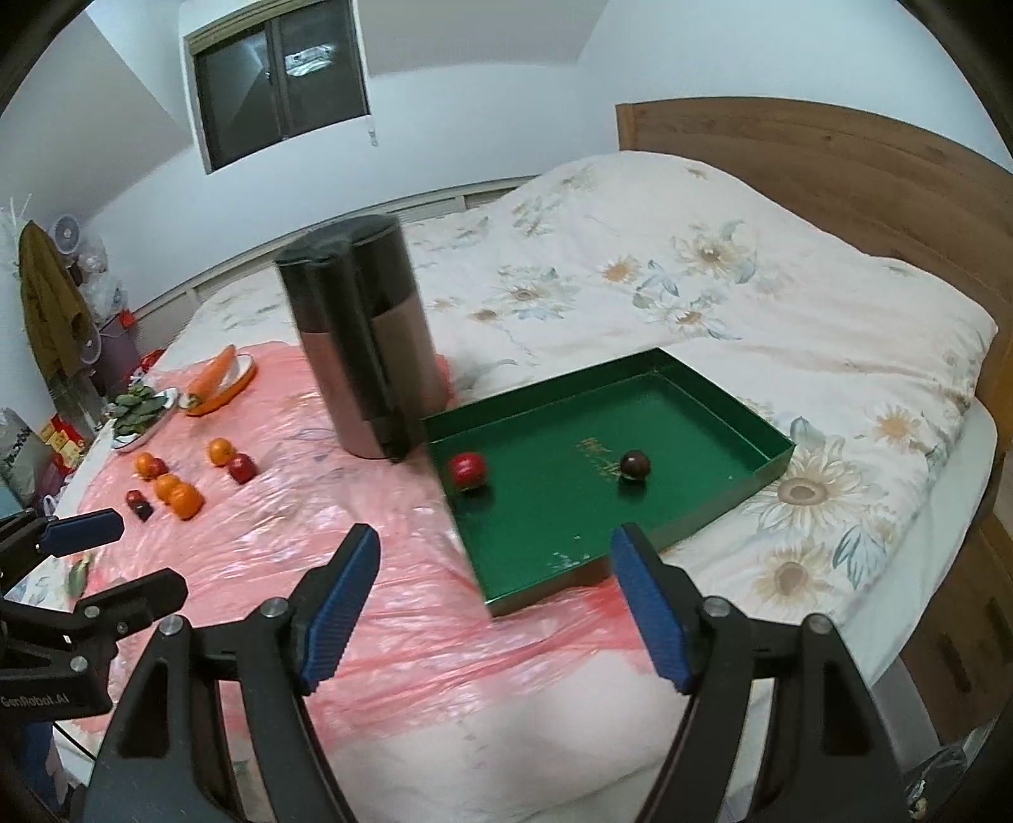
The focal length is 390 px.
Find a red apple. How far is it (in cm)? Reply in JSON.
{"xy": [469, 464], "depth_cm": 32.3}
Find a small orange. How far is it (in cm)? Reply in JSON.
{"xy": [184, 498], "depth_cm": 34.2}
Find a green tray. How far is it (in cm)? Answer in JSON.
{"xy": [536, 532], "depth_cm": 29.5}
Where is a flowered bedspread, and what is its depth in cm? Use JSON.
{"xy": [613, 255], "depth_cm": 69.7}
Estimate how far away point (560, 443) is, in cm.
37.5
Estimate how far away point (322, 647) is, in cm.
6.7
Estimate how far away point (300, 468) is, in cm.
39.3
